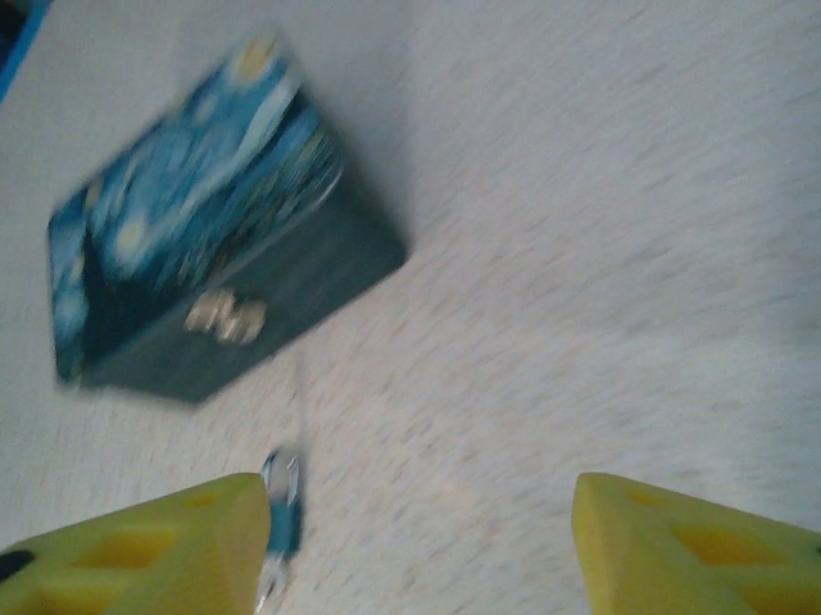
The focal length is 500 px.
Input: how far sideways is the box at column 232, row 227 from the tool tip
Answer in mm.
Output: left 81
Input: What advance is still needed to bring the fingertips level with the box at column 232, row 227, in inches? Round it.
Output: 6
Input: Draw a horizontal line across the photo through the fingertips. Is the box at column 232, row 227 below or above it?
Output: above
